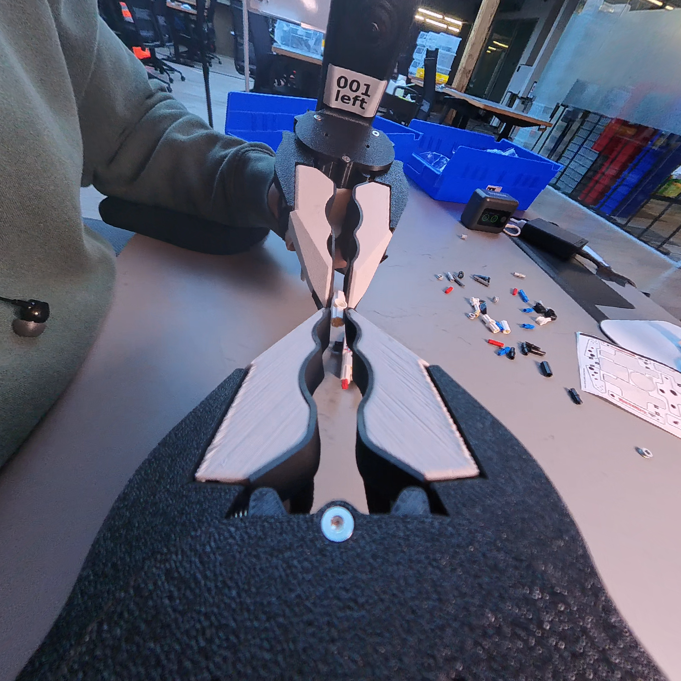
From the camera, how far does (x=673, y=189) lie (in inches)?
136.10

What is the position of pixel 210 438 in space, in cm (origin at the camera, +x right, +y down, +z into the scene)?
(-3.3, 2.5, 7.2)

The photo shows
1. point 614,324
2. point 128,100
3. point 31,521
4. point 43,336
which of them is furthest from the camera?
point 614,324

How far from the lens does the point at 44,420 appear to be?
0.17 metres

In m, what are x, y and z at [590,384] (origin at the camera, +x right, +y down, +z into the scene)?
(0.252, 0.045, 0.289)

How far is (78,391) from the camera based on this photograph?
0.612 ft

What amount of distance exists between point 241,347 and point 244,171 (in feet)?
0.58

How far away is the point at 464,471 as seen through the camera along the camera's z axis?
0.213ft

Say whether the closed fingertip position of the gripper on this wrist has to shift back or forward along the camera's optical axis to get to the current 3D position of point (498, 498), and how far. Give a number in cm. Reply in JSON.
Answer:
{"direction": "back", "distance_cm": 9.3}

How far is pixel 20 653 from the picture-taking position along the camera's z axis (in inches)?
4.40

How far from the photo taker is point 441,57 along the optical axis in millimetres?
4311

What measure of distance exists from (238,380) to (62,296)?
19.5 cm

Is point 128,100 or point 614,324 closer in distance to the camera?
point 128,100

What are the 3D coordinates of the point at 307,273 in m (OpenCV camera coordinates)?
(-0.019, -0.038, 0.162)

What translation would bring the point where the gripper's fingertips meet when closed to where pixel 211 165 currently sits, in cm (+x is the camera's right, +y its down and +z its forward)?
(-13.0, -16.2, 13.6)

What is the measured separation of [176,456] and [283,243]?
0.34m

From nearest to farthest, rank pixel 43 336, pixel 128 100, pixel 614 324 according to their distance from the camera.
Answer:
pixel 43 336 < pixel 128 100 < pixel 614 324

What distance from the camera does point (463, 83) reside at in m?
4.41

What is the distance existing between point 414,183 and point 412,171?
0.03 meters

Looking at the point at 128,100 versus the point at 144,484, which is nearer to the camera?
the point at 144,484

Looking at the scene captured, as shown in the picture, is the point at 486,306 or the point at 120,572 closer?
the point at 120,572

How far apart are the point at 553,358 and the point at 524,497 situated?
0.32m

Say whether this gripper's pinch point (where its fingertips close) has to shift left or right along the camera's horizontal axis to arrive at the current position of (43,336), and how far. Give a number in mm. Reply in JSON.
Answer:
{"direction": "left", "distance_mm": 182}

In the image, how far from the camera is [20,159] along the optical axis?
0.16m

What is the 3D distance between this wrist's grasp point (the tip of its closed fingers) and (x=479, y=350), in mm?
204

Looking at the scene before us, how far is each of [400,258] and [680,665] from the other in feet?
1.28

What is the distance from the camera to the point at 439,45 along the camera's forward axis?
4.28m
